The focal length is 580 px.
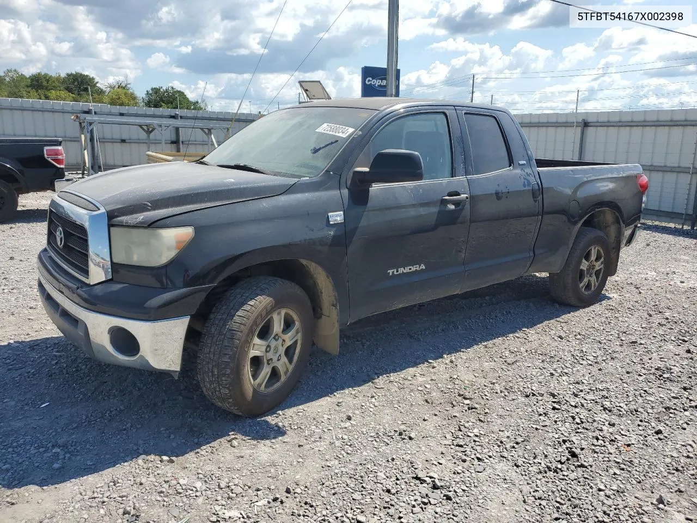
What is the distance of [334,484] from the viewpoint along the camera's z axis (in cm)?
290

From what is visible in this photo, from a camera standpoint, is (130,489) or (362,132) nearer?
(130,489)

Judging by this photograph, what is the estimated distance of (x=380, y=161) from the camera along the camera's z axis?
3646 millimetres

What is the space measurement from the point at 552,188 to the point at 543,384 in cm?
193

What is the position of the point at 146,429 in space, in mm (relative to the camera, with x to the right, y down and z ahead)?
(-1168, 966, 3346)

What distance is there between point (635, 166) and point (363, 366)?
12.9 feet

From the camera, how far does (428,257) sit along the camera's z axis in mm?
4227

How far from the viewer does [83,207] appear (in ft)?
10.8

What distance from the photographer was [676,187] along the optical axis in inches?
477

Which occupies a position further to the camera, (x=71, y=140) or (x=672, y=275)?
(x=71, y=140)

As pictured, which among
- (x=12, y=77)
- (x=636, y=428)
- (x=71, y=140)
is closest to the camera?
(x=636, y=428)

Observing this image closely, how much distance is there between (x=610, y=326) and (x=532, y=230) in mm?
1250

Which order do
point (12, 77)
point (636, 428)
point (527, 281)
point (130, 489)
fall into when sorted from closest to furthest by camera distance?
point (130, 489) → point (636, 428) → point (527, 281) → point (12, 77)

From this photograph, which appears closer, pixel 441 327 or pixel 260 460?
pixel 260 460

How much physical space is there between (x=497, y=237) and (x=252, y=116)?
1856cm

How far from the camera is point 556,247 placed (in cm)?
534

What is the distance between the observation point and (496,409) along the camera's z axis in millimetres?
3699

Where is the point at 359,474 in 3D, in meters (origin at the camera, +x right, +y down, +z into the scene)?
(0.06, 1.09, 2.98)

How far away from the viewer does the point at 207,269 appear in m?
3.12

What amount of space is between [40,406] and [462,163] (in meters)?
3.36

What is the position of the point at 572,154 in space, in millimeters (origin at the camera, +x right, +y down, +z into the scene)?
(5593, -2657, 14469)

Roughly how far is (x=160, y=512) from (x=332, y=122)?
107 inches

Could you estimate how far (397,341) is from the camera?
4.78m
